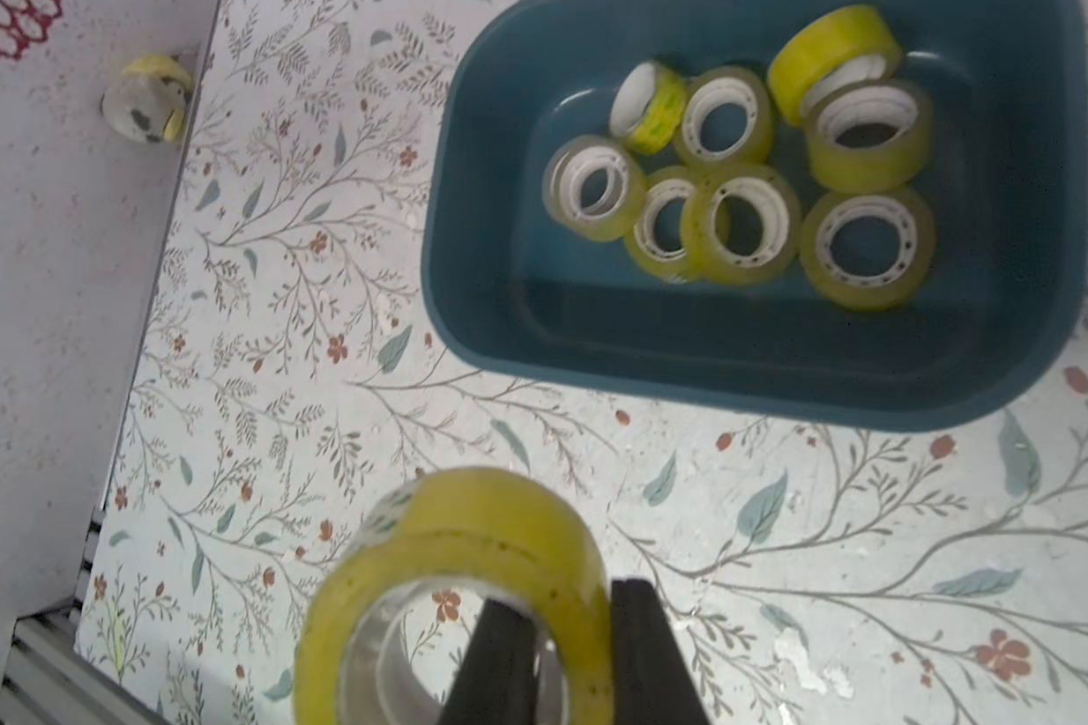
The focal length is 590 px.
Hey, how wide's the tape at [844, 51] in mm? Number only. 29
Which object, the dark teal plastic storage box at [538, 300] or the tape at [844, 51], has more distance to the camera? dark teal plastic storage box
